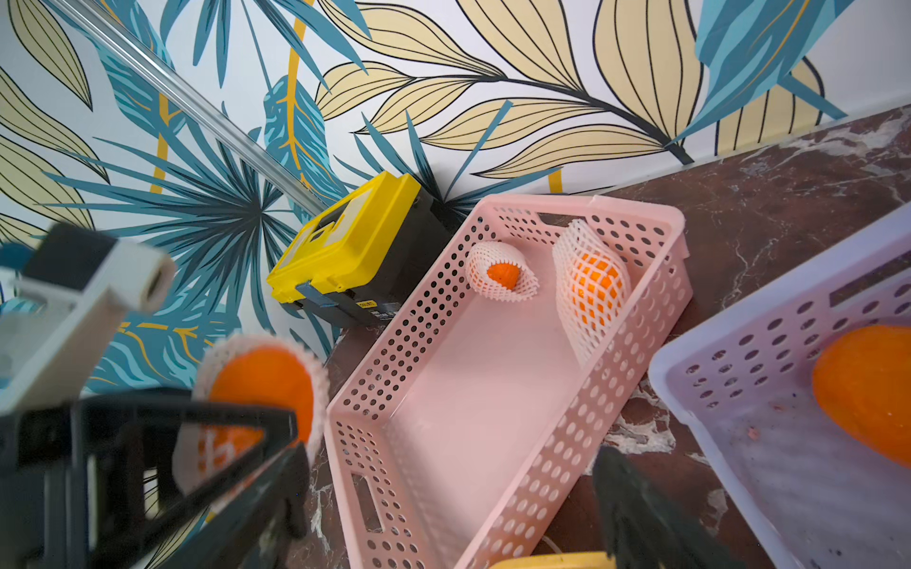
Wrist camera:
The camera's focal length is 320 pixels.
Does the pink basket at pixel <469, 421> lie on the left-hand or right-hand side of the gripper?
Looks like right.

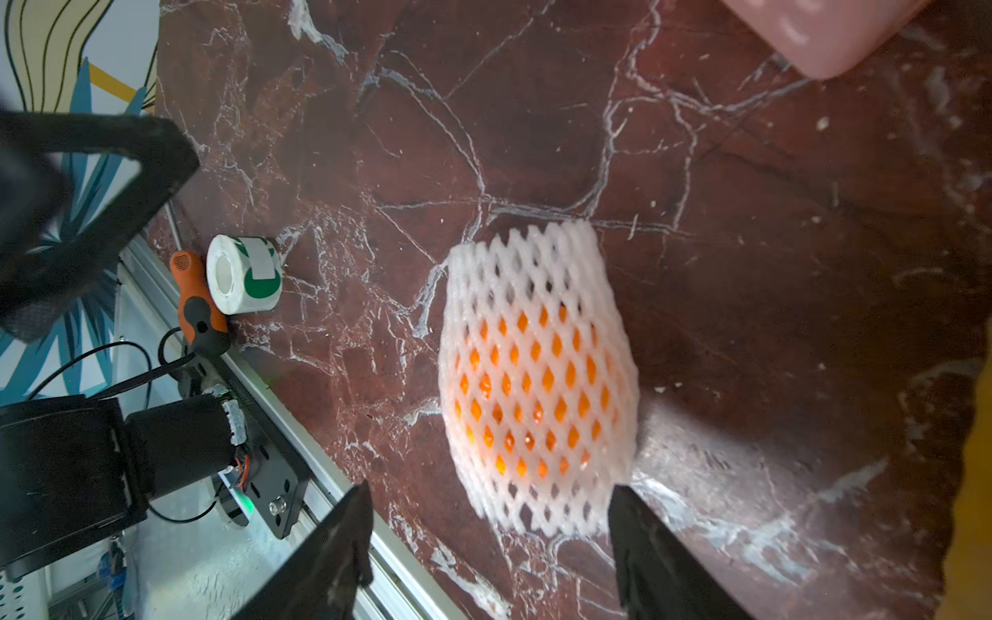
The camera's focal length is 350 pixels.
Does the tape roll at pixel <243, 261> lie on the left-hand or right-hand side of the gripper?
Looks like left.

